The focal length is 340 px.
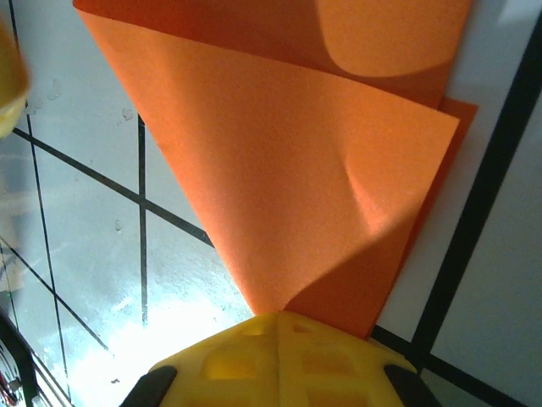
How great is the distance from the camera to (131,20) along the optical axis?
0.284 ft

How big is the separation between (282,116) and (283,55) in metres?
0.01

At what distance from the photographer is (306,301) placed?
0.08 metres

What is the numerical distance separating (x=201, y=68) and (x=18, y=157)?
0.17 metres

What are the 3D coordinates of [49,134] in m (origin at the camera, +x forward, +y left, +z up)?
(0.159, 0.106, 0.035)

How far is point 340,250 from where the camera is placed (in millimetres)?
74

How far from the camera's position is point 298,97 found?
69 mm

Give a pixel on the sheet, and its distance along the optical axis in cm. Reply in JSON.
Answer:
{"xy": [288, 170], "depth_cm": 7.6}

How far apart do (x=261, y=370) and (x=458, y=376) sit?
40 mm

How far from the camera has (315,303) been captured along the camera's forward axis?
0.269ft

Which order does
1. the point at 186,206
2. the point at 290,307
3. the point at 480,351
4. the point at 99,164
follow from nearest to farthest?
1. the point at 480,351
2. the point at 290,307
3. the point at 186,206
4. the point at 99,164

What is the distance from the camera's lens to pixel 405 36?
0.06m

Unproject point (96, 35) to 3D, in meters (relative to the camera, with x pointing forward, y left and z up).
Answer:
(0.092, 0.048, 0.047)

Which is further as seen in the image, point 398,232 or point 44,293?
point 44,293

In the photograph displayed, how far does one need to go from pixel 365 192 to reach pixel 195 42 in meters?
0.05

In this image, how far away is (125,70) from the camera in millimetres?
91

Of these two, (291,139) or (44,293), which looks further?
(44,293)

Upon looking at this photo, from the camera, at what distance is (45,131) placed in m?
0.16
